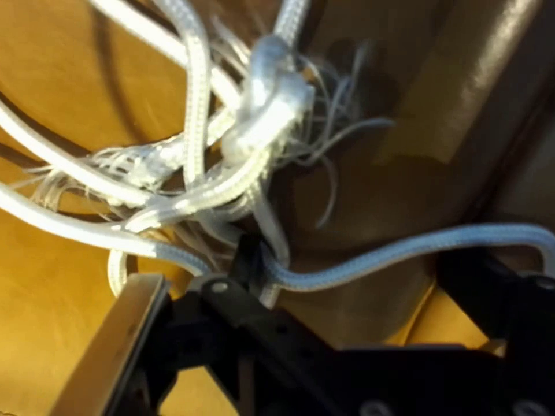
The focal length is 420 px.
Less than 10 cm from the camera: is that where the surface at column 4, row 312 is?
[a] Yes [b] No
b

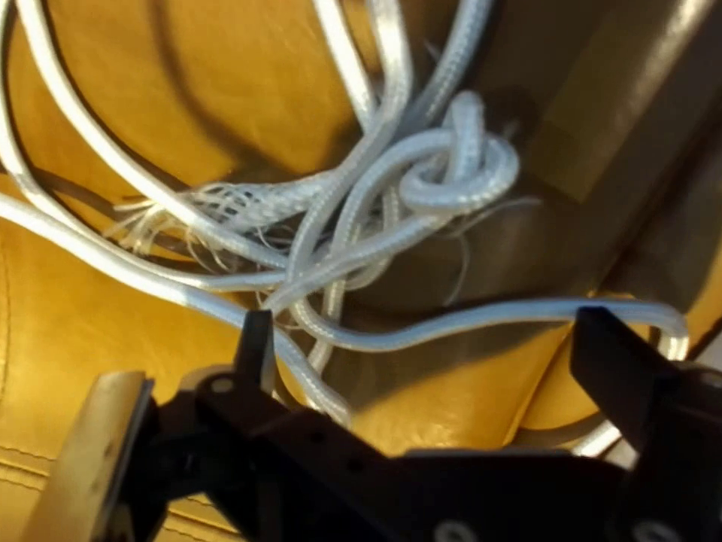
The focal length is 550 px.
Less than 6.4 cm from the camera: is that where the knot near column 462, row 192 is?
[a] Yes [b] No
b

